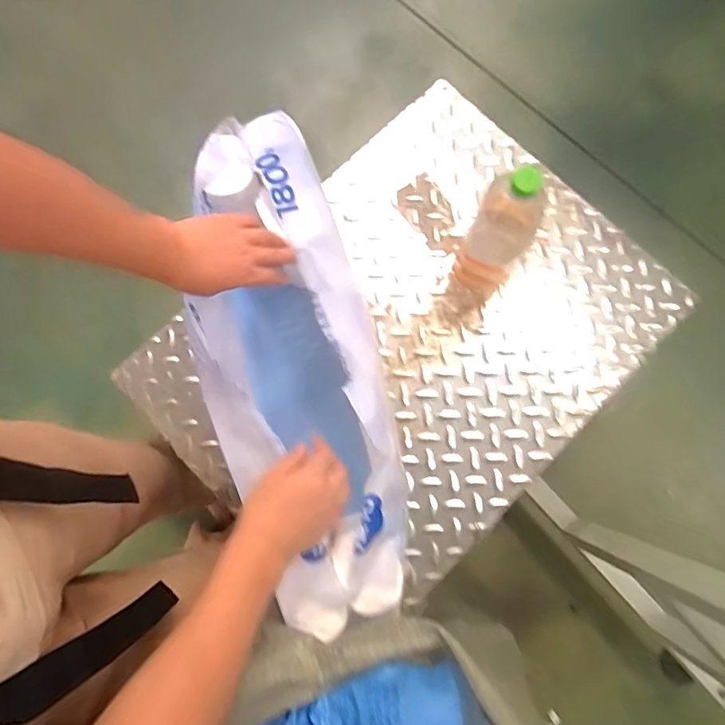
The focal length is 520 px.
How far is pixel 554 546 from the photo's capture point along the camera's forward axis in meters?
1.050

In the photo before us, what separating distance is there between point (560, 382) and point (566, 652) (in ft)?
2.320

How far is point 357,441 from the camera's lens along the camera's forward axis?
652 mm

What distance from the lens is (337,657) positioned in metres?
0.445

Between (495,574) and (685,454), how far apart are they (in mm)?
604

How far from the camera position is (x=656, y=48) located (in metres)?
1.375

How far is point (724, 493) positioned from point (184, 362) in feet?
4.090

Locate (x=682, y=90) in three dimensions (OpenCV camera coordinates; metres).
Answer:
(0.827, -0.704, 1.337)

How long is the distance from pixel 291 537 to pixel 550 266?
52.3 cm

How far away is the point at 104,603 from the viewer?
52.6cm

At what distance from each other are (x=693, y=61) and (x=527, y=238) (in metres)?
1.168

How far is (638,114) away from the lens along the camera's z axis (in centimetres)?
137.0

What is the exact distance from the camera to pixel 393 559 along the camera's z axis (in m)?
0.511

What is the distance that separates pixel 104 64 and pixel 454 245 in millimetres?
1532

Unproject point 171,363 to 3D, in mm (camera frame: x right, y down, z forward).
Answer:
(-260, 2, 705)

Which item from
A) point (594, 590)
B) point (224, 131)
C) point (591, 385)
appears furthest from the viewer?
point (594, 590)

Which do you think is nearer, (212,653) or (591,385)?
(212,653)

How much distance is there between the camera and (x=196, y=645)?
33.8 cm

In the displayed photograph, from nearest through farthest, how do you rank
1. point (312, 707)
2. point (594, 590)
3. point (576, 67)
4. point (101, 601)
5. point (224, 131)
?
point (312, 707) < point (101, 601) < point (224, 131) < point (594, 590) < point (576, 67)

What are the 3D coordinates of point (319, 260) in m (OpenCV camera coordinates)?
(-0.047, -0.113, 0.571)

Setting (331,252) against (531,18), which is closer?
(331,252)

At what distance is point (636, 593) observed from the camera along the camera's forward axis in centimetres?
96.3

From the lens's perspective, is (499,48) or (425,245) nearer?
(425,245)
